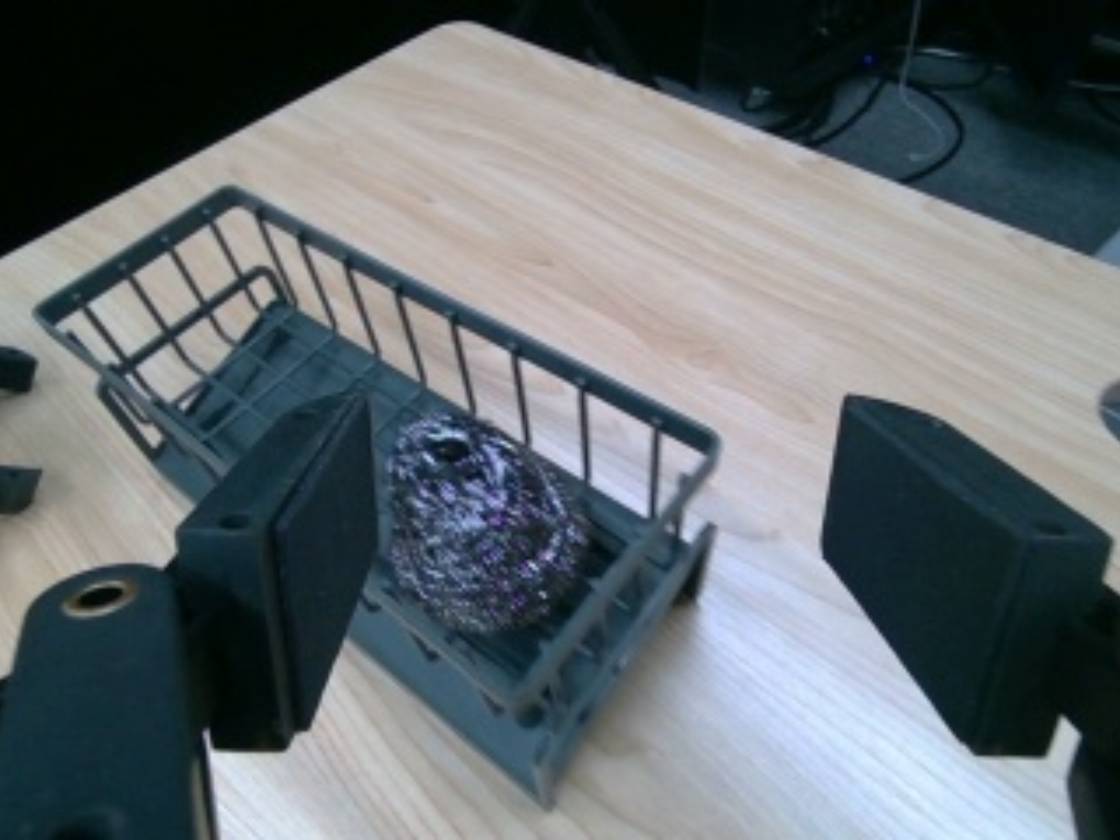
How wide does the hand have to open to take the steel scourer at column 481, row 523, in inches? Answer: It's about 2.2 in across.
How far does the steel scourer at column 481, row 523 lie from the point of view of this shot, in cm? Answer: Depth: 20.4 cm.
